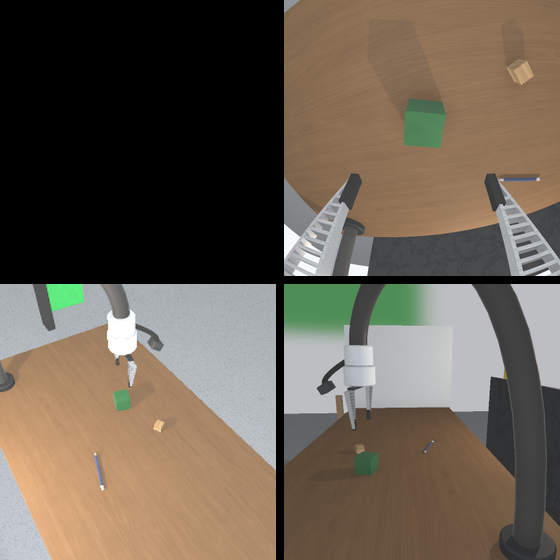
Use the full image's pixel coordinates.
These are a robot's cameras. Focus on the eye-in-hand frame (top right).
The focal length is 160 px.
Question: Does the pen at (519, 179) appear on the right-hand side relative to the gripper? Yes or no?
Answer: yes

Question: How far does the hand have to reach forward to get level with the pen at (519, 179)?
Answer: Roughly 13.7 cm.

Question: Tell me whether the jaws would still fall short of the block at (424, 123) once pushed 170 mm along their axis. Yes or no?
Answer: no

